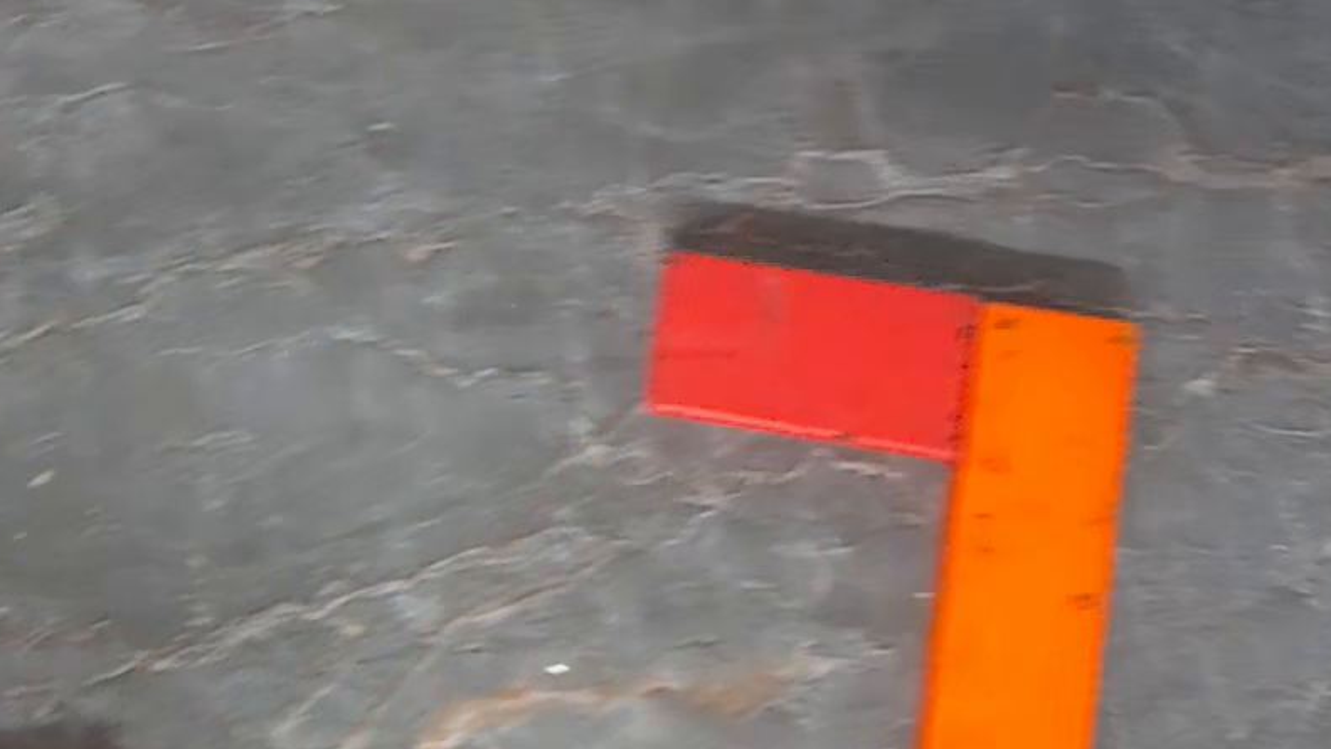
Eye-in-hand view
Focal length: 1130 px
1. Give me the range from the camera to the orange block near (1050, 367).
Approximately 22.0 centimeters.
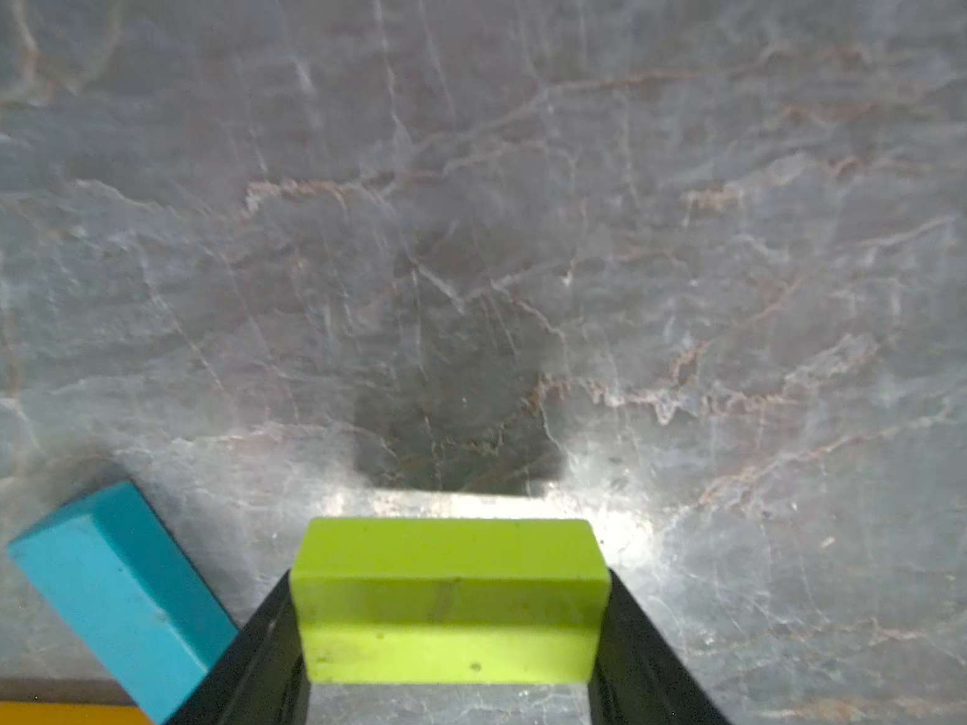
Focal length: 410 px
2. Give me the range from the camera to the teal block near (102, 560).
Approximately 10.9 centimeters.
